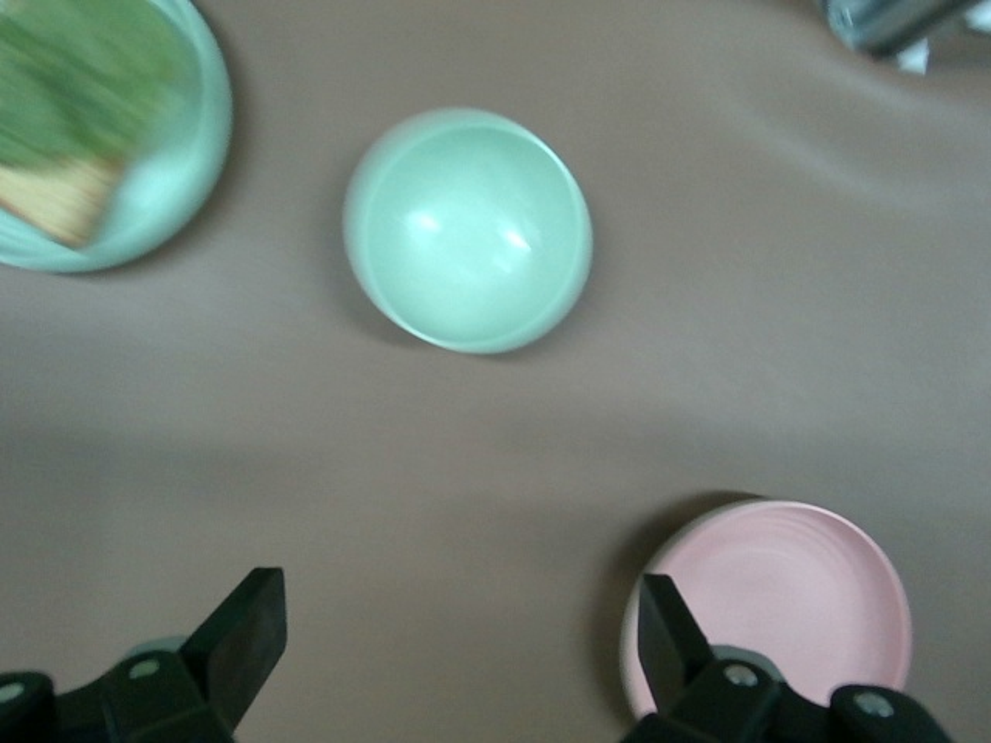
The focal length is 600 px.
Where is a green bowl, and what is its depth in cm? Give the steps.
Location: (469, 225)
Edge pixels: (355, 174), (581, 286)
Size in the image = sqrt((581 - 355)^2 + (286 - 174)^2) = 252 px
True size ≈ 16.4 cm
Distance from the camera = focal length * true size / size in the image = 600 * 16.4 / 252 = 39.0 cm
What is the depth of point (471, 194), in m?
0.378
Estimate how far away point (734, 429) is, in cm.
41.9
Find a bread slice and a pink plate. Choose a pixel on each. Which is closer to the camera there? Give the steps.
Bread slice: at (64, 197), depth ≈ 34.4 cm
Pink plate: at (779, 579), depth ≈ 41.1 cm
Depths: 34.4 < 41.1
Answer: bread slice
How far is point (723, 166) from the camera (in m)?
0.413
